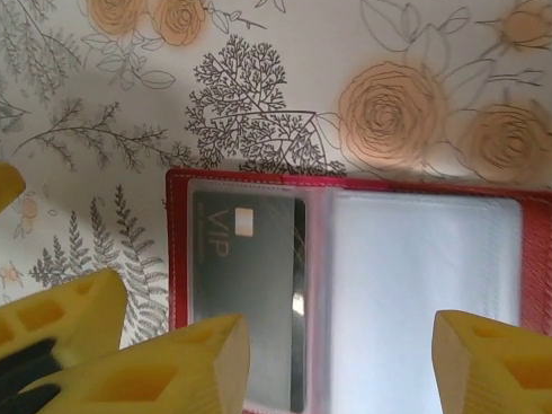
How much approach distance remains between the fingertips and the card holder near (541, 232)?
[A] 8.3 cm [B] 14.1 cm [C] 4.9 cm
[C] 4.9 cm
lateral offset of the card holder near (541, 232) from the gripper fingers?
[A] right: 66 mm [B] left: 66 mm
[A] right: 66 mm
